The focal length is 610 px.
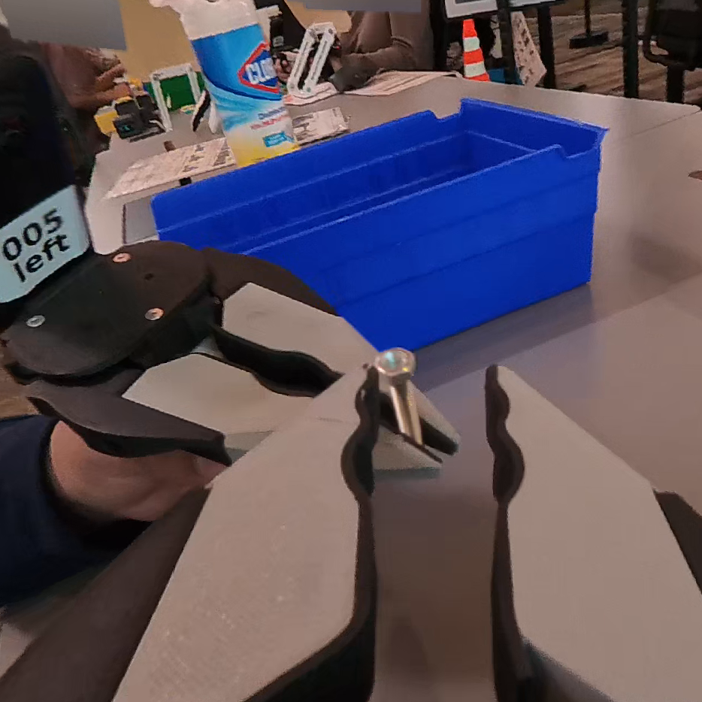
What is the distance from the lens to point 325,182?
54.5cm

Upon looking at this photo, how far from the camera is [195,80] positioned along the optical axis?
1.814 meters

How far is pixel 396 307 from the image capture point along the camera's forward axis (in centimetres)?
38.9

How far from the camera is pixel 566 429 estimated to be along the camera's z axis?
104 millimetres

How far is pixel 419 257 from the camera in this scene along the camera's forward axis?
0.374m
